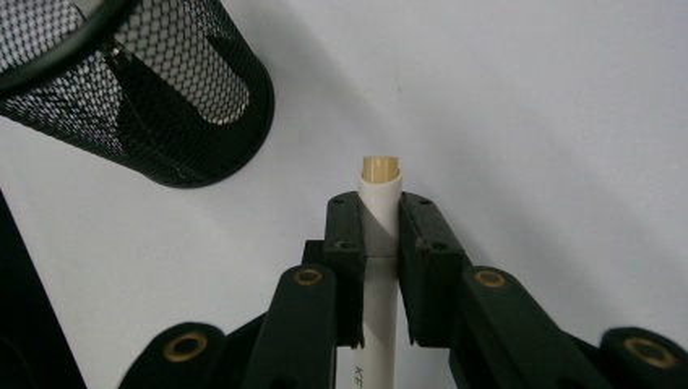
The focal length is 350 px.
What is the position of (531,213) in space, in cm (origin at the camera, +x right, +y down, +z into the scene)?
(8.2, 0.8, 15.2)

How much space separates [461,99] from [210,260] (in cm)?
14.1

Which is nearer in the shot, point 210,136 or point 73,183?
point 210,136

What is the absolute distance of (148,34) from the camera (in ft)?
0.319

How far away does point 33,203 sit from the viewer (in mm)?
183

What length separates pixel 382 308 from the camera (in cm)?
9.7

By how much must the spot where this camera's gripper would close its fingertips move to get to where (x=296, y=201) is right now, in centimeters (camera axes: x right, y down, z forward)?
(-3.1, -0.5, 5.4)

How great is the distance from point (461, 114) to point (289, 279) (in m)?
0.128

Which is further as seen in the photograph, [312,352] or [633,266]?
[633,266]

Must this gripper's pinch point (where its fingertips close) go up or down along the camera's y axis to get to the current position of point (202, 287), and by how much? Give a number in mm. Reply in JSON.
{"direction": "down", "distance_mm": 34}

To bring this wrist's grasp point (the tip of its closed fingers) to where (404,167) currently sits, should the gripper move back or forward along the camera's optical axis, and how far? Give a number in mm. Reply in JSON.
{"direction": "forward", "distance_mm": 51}

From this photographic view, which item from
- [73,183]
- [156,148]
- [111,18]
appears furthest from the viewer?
[73,183]

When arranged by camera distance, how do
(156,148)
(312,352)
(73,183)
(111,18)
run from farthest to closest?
1. (73,183)
2. (156,148)
3. (111,18)
4. (312,352)

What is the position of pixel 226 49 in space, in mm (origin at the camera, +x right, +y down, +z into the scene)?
(-44, -55, 132)

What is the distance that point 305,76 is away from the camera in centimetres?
18.0

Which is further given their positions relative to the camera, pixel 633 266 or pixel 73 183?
pixel 73 183

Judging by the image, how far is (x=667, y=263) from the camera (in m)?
0.141

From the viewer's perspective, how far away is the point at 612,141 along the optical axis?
0.505ft

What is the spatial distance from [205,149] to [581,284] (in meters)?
0.166

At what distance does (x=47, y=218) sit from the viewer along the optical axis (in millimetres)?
180

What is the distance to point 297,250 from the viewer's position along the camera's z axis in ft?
0.528

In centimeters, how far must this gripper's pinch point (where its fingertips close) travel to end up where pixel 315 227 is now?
5.5

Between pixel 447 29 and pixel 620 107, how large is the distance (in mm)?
87

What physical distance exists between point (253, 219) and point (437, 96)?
0.346 feet

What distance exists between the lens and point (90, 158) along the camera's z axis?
0.606 feet

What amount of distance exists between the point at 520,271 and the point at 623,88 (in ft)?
0.319

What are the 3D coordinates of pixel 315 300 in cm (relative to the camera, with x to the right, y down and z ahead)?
(-0.5, 1.9, 6.4)
